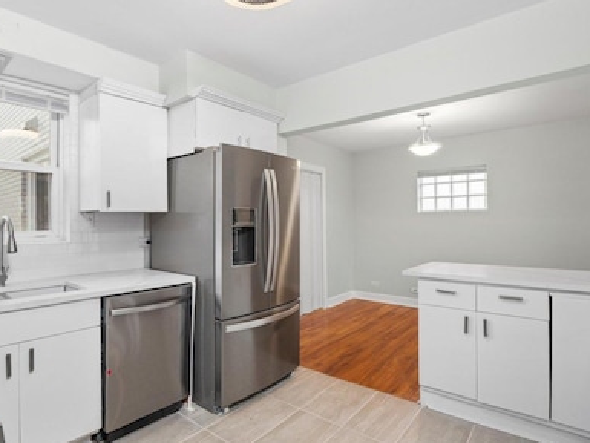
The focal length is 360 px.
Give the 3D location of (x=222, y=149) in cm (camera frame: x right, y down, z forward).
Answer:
(-50, -47, 230)

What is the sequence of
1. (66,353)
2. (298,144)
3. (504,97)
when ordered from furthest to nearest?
1. (298,144)
2. (504,97)
3. (66,353)

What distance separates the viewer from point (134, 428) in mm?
2020

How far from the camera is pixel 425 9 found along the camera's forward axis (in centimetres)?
235

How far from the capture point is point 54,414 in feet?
5.33

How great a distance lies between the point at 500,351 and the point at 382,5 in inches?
85.8

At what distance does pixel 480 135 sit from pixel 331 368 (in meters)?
4.03

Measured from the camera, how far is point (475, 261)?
222 inches

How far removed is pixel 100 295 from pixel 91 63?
5.21ft

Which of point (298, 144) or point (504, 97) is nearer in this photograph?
point (504, 97)

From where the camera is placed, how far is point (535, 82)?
2.48m

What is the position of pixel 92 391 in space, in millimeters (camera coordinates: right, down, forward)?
(-1136, 951, 1795)

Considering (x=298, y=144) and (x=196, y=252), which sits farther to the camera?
(x=298, y=144)

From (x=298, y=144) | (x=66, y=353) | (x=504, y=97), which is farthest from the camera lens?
(x=298, y=144)

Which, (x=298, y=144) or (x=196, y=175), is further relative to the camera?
(x=298, y=144)

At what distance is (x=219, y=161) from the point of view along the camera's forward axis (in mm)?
2303

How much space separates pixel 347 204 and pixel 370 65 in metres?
3.45

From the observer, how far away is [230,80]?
289cm

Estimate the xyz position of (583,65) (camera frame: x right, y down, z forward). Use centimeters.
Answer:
(150, -84, 232)

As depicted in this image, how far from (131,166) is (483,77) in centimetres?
234

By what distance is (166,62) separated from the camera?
2648 mm

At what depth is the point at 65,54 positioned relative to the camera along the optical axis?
2075 mm

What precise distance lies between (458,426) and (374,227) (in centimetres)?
398
